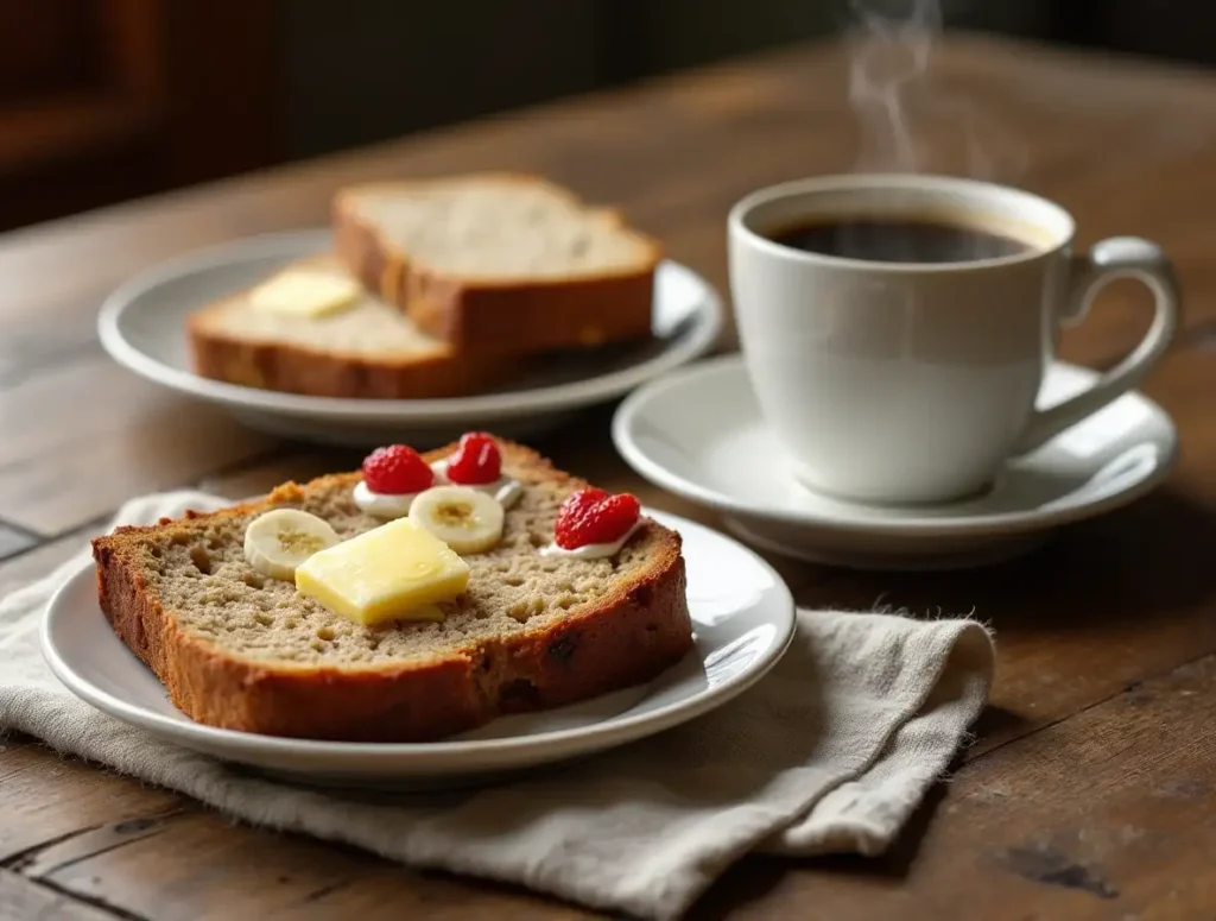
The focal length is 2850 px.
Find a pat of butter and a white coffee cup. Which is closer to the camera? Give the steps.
Pat of butter: at (385, 574), depth ~ 59.9 cm
White coffee cup: at (922, 333), depth ~ 70.8 cm
Depths: 59.9 < 70.8
Closer to the camera: pat of butter
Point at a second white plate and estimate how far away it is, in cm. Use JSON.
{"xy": [498, 748], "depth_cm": 55.7}
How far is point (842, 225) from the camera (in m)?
0.773
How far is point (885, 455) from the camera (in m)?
0.727
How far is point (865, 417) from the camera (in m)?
0.723
